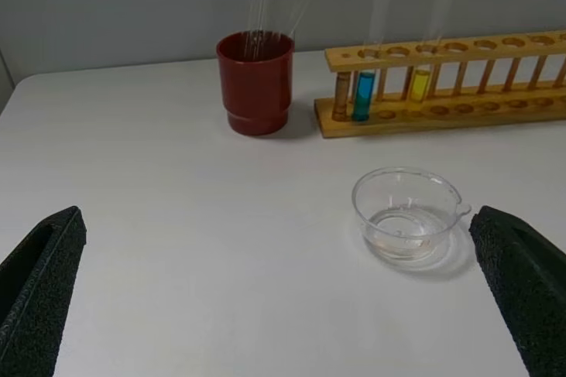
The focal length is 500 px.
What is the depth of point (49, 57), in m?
0.703
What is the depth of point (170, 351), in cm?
36.6
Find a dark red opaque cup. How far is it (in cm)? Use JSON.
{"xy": [257, 75], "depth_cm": 49.5}
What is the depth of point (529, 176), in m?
0.470
